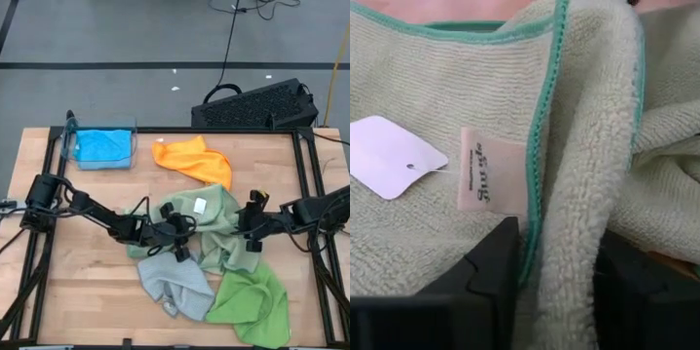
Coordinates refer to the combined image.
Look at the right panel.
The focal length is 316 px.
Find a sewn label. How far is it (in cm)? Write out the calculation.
Position in the image: (490, 182)
Edge pixels: (492, 211), (495, 139)
Span in the image = sqrt((495 - 492)**2 + (211 - 139)**2) = 72 px
Physical span ~ 2.9 cm
Distance = focal length * physical span / span in the image = 316 * 2.9 / 72 = 12.7 cm
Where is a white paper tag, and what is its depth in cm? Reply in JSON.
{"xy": [380, 154], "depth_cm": 13.5}
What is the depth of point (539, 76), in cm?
12.9
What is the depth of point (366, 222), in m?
0.117
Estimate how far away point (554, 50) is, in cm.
12.7
